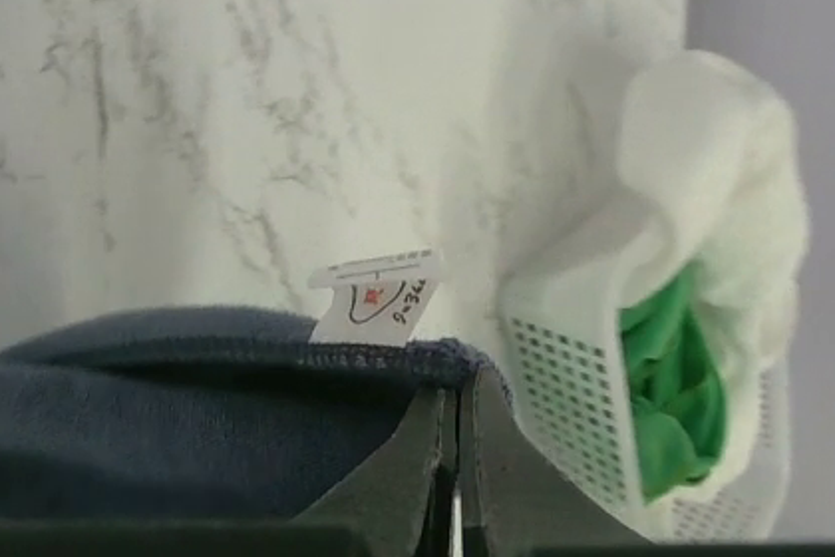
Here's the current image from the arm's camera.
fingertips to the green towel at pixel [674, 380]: 39.9 centimeters
